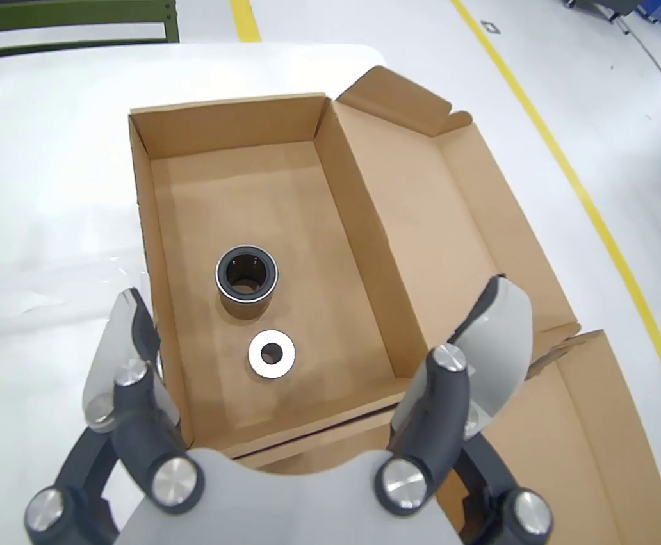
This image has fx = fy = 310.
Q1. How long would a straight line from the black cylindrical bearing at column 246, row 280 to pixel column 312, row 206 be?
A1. 5 in

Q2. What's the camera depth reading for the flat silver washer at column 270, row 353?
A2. 11 in

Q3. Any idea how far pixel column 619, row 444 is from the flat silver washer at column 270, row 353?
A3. 15 in

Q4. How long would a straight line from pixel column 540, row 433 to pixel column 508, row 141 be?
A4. 56 in

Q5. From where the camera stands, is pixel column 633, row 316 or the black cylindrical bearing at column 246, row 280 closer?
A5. the black cylindrical bearing at column 246, row 280

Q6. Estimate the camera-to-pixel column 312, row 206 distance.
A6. 14 in

